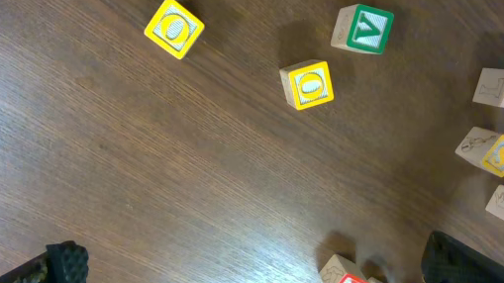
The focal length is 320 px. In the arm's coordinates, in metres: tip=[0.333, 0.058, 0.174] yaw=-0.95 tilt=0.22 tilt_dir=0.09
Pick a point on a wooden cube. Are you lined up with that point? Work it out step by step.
Wooden cube: at (487, 148)
Where the gripper would land: (219, 126)
Offset right in the picture: about 0.231 m
Offset up in the picture: about -0.018 m
Picture right, in the arm's axes = (cos(yaw), sin(yaw)) = (cos(-0.95), sin(-0.95)) = (0.582, -0.813)
Picture up, in the arm's axes = (-sin(yaw), cos(yaw)) = (0.813, 0.582)
Move = offset right * picture right + offset up * picture up = 0.231 * (0.582, -0.813) + (-0.018) * (0.813, 0.582) = (0.120, -0.198) m
Target = tip + move = (0.333, 0.058) + (0.120, -0.198) = (0.453, -0.140) m
Distance to move = sqrt(0.120^2 + (-0.198)^2) = 0.232 m
Lined up (within 0.02 m)? 0.232 >= 0.02, so no
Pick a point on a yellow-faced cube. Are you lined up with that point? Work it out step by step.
Yellow-faced cube: at (175, 28)
Where the gripper would land: (219, 126)
Offset right in the picture: about -0.031 m
Offset up in the picture: about 0.075 m
Picture right, in the arm's axes = (cos(yaw), sin(yaw)) = (cos(-0.95), sin(-0.95)) = (0.582, -0.813)
Picture up, in the arm's axes = (-sin(yaw), cos(yaw)) = (0.813, 0.582)
Move = offset right * picture right + offset up * picture up = -0.031 * (0.582, -0.813) + 0.075 * (0.813, 0.582) = (0.043, 0.069) m
Target = tip + move = (0.333, 0.058) + (0.043, 0.069) = (0.376, 0.127) m
Distance to move = sqrt(0.043^2 + 0.069^2) = 0.081 m
Lined up (within 0.02 m)? 0.081 >= 0.02, so no
